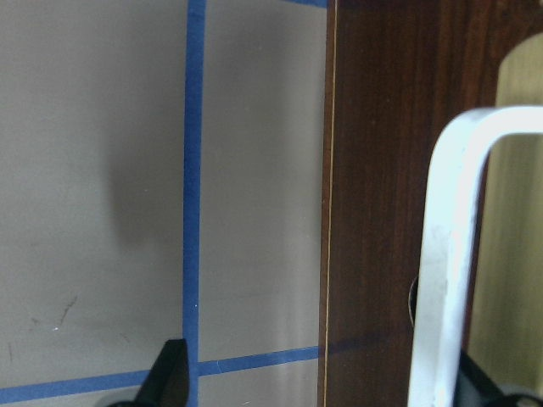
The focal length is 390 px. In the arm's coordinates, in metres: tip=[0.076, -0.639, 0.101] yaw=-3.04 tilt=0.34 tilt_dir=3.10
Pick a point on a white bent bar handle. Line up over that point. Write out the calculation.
White bent bar handle: pixel (467, 140)
Spot straight below the gripper: (240, 269)
Error right in the image ≈ 0.029 m
Error up in the image ≈ 0.081 m
Image right, in the arm's axes = (cos(yaw), sin(yaw)) = (cos(-3.04), sin(-3.04)) = (-0.995, -0.101)
Image up, in the arm's axes = (-sin(yaw), cos(yaw)) = (0.101, -0.995)
Move = error right × image right + error up × image up = 0.029 × (-0.995, -0.101) + 0.081 × (0.101, -0.995) = (-0.021, -0.084) m
New position = tip + move = (0.076, -0.639) + (-0.021, -0.084) = (0.055, -0.723) m
Distance to move = √((-0.021)² + (-0.084)²) = 0.087 m
Lined up before moving (within 0.02 m)? 0.087 ≥ 0.02, so no
